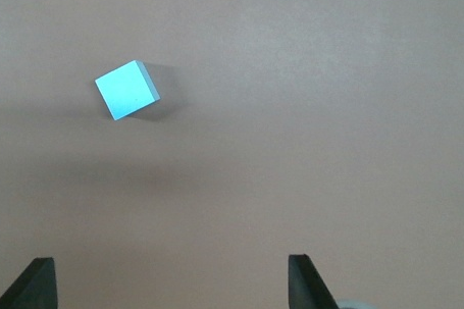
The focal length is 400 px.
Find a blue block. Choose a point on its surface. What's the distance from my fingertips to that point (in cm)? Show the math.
Where the fingertips would meet: pixel (173, 260), depth ~ 16.4 cm
Blue block: pixel (127, 89), depth ~ 50.8 cm
Ahead = object depth - fingertip depth = 50.8 - 16.4 = 34.4 cm
Right of the fingertips ~ -8.0 cm
Down from the fingertips ~ -9.5 cm
Total distance = sqrt(ahead**2 + right**2 + down**2) = sqrt(34.4**2 + (-8.0)**2 + (-9.5)**2) = 36.6 cm
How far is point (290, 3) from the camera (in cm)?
54.8
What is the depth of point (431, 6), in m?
0.54
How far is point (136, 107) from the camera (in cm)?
51.0
